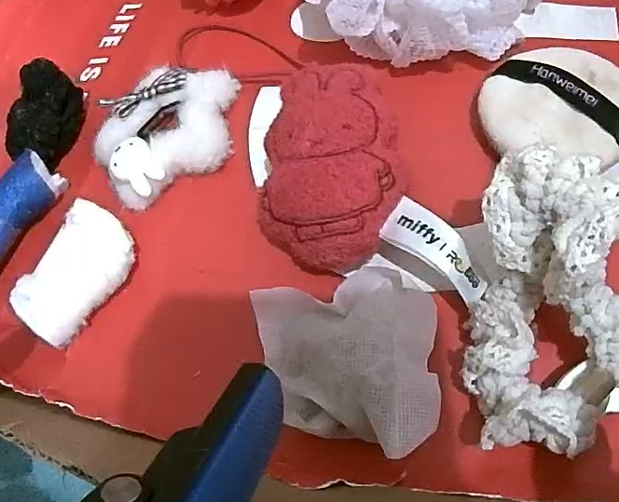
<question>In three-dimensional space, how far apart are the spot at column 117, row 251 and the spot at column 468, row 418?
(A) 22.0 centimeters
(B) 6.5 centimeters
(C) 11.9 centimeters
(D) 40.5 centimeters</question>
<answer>(C) 11.9 centimeters</answer>
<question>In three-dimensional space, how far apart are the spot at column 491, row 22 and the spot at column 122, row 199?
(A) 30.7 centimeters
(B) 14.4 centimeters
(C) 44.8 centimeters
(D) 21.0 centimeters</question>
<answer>(B) 14.4 centimeters</answer>
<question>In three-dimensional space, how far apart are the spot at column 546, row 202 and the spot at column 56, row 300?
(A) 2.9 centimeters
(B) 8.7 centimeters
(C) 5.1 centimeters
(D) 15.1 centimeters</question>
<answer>(D) 15.1 centimeters</answer>
